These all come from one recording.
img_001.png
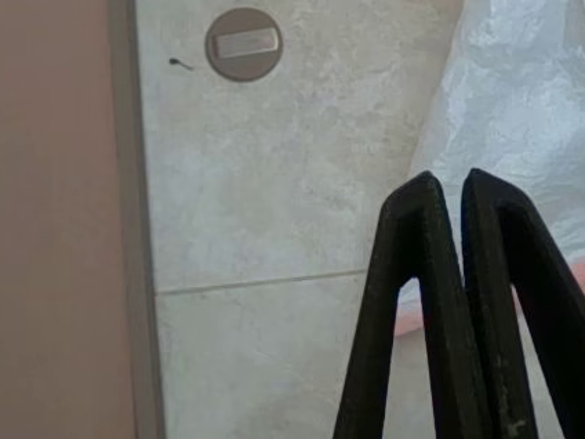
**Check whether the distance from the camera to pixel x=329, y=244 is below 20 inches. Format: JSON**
{"result": false}

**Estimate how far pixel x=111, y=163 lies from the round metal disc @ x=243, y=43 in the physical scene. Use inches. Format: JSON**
{"result_in": 6.4}

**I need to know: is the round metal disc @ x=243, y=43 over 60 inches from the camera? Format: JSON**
{"result": false}

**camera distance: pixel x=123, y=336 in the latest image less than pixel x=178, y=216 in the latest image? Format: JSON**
{"result": true}

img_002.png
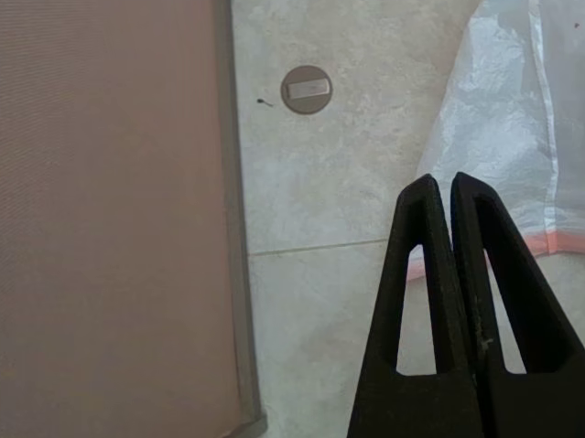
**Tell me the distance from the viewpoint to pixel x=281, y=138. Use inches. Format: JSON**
{"result_in": 27.3}

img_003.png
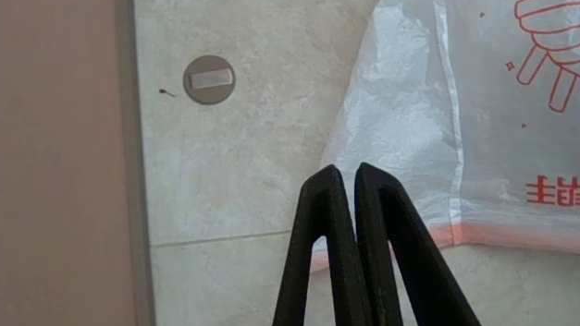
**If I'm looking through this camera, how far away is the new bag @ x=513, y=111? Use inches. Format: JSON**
{"result_in": 22.4}

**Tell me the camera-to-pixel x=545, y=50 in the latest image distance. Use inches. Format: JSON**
{"result_in": 20.6}

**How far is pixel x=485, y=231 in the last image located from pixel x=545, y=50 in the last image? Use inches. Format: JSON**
{"result_in": 7.6}

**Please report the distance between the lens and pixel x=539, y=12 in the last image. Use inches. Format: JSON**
{"result_in": 20.7}

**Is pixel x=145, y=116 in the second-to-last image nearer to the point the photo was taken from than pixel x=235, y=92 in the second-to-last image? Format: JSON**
{"result": true}

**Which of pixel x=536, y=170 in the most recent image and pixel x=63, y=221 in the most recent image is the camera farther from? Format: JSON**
{"result": "pixel x=536, y=170 in the most recent image"}

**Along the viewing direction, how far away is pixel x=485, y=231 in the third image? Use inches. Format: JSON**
{"result_in": 24.4}

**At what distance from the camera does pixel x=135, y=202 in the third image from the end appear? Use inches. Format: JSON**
{"result_in": 25.5}

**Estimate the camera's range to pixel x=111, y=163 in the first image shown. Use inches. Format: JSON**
{"result_in": 23.9}

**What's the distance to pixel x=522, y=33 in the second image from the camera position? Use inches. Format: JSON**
{"result_in": 21.9}

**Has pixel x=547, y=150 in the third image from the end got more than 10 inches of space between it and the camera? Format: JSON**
{"result": true}

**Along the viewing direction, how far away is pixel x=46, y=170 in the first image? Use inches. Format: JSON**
{"result_in": 19.9}

